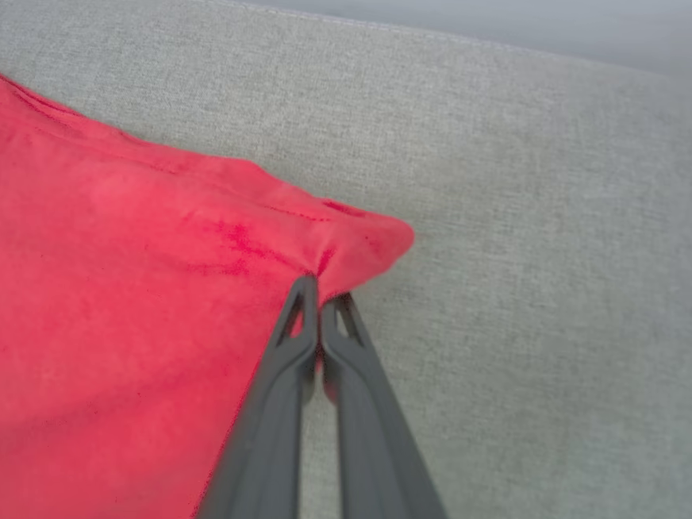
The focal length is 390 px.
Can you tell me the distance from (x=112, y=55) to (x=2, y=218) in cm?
10.2

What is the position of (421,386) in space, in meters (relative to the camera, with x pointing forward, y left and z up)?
(0.168, -0.032, -0.054)

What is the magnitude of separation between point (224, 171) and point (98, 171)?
0.197ft

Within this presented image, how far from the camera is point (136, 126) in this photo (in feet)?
0.608

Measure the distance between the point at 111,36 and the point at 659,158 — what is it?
0.293 metres

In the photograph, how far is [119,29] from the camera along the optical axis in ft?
0.661

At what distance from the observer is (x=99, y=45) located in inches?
7.78

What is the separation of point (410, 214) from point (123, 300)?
5.35 inches

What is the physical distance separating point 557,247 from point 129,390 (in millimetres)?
199

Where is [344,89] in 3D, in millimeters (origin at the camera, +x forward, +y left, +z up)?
(198, 1, 86)

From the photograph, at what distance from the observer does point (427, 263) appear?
179mm

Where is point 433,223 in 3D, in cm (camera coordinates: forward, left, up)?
(18.3, -4.0, 1.7)

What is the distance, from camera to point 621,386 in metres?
0.175

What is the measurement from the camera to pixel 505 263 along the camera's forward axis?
18.1 centimetres

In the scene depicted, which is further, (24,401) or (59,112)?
(59,112)

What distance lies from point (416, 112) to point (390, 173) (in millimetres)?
36

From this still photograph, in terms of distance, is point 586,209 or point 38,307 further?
point 586,209

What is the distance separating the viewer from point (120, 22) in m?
0.203

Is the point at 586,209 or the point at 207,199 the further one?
the point at 586,209

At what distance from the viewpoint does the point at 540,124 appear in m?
0.200

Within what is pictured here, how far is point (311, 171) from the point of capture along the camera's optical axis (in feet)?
0.606
